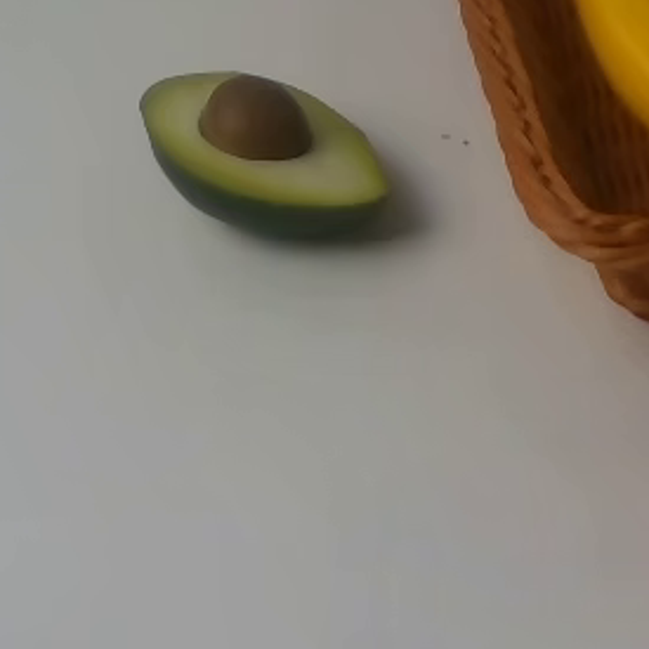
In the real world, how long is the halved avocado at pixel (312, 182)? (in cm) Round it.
9 centimeters.
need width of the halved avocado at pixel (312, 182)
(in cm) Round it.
5 centimeters.
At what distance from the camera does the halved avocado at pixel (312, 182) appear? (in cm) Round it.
49 centimeters.
